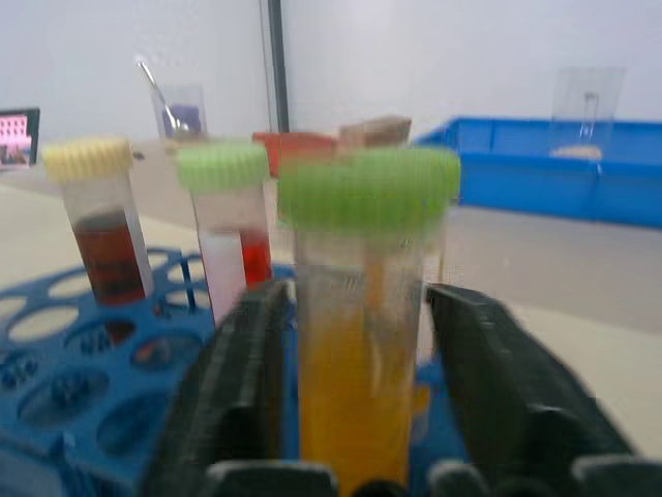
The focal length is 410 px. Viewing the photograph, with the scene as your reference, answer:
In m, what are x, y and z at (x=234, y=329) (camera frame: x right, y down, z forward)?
(-0.016, 0.014, 0.072)

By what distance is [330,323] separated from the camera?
0.084 metres

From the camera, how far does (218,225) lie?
151 millimetres

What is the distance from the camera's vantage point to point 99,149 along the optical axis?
0.170 meters

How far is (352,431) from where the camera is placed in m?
0.092

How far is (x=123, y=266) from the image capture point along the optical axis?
0.188 m

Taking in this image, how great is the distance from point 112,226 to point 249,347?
0.142 m

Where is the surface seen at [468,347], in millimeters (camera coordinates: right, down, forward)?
(27, 19, 77)

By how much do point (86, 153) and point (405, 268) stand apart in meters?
0.150

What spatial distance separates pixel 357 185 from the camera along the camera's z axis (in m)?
0.071

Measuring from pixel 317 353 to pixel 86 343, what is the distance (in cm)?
13.4

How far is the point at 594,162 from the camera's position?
341 mm

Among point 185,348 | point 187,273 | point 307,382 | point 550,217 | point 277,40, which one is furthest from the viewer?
point 277,40

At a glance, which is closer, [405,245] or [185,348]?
[405,245]

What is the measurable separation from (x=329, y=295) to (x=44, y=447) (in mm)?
102

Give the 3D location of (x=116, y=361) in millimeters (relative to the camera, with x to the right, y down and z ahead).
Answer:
(-80, 43, 155)

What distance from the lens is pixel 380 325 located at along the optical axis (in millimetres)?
82

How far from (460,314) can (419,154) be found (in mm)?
33

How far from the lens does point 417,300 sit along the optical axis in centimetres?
8.7

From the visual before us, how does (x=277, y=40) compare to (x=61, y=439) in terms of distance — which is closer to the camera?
(x=61, y=439)

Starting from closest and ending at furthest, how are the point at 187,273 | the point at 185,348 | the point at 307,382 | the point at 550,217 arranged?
the point at 307,382 → the point at 185,348 → the point at 187,273 → the point at 550,217

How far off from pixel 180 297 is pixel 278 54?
83.6 centimetres

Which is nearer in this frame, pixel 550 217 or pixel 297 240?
pixel 297 240
